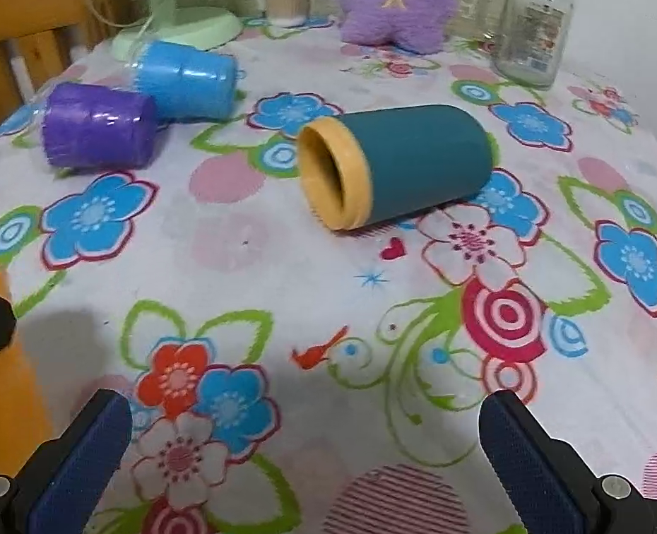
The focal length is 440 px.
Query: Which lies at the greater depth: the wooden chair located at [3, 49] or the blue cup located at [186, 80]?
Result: wooden chair
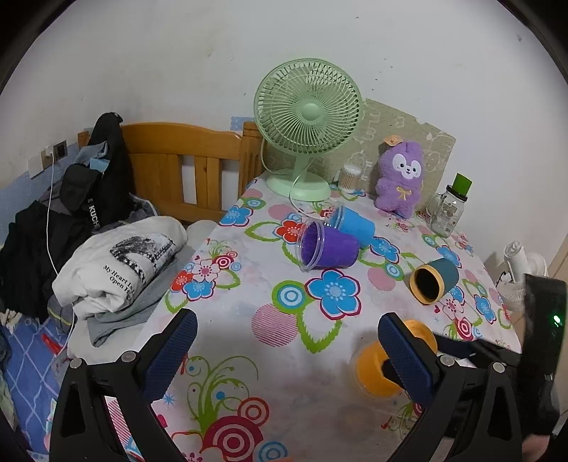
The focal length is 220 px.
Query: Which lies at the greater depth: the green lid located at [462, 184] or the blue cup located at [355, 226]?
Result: green lid
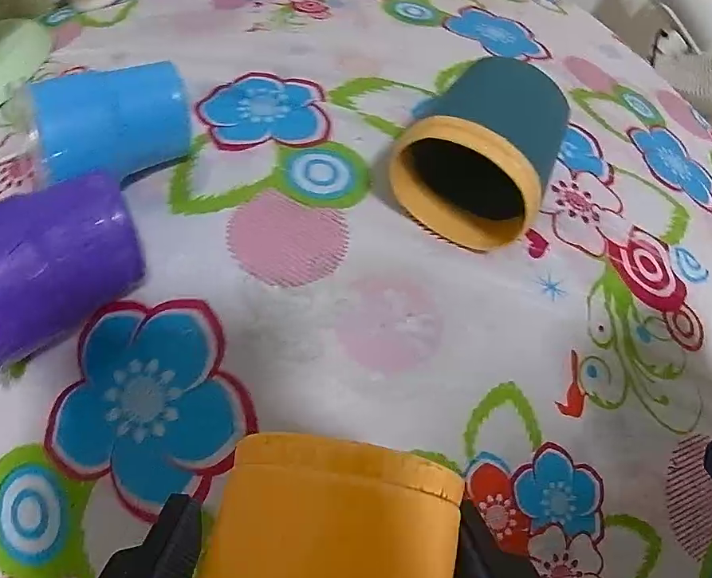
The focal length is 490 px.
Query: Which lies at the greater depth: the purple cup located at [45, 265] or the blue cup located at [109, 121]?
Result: blue cup
